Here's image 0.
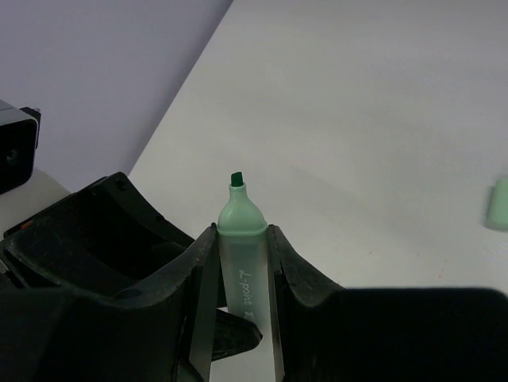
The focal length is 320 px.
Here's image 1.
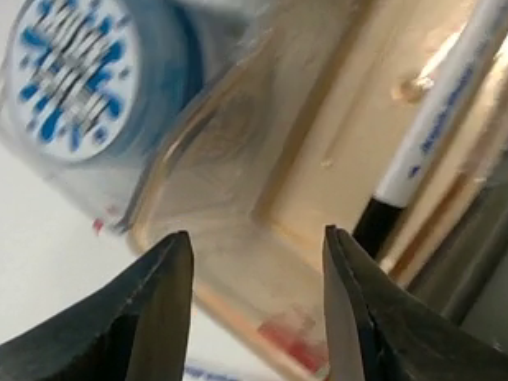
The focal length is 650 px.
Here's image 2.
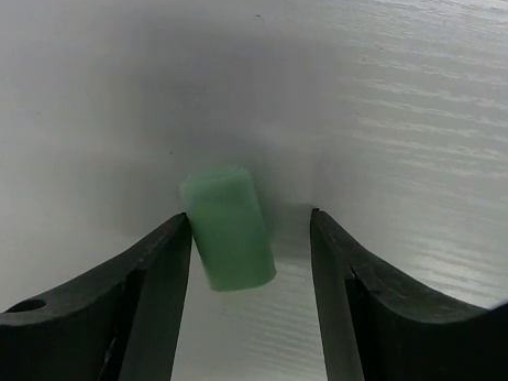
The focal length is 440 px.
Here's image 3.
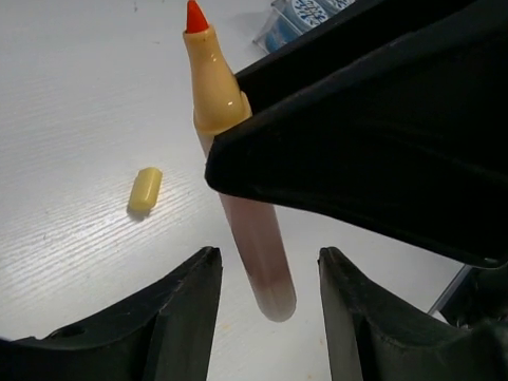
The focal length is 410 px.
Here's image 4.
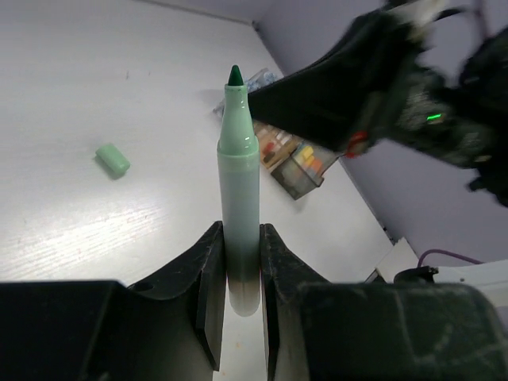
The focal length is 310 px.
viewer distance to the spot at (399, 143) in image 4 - 23.9 cm
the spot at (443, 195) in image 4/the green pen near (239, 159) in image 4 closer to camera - the green pen near (239, 159) in image 4
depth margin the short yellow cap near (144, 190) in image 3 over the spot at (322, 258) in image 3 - 25.4 cm
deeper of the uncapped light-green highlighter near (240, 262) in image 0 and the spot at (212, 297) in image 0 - the uncapped light-green highlighter near (240, 262) in image 0
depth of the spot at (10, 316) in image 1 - 34.0 cm
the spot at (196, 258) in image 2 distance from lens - 16.5 cm
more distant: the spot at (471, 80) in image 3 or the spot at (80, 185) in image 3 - the spot at (80, 185) in image 3
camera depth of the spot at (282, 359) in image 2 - 17.6 cm
